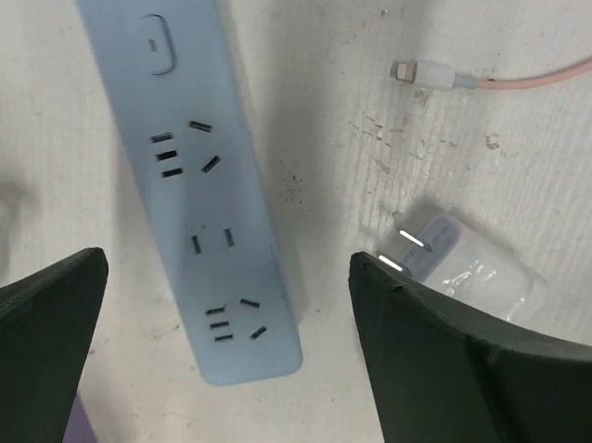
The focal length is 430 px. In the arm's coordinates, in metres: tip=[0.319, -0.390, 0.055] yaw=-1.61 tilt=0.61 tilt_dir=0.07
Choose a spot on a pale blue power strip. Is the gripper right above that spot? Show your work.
Pale blue power strip: at (148, 8)
Where the gripper would land: (229, 249)
Offset right in the image ≈ -0.025 m
Offset up in the image ≈ 0.082 m
Image right, in the arm's axes = (cos(yaw), sin(yaw)) = (cos(-1.61), sin(-1.61)) = (-0.039, -0.999)
Image up, in the arm's axes = (-sin(yaw), cos(yaw)) = (0.999, -0.039)
Move = offset right · image right + offset up · image up = -0.025 · (-0.039, -0.999) + 0.082 · (0.999, -0.039) = (0.083, 0.022) m
New position = tip + move = (0.319, -0.390) + (0.083, 0.022) = (0.402, -0.368) m
Length of the move = √(0.083² + 0.022²) = 0.086 m
Lined up (within 0.02 m)? 0.086 ≥ 0.02, so no
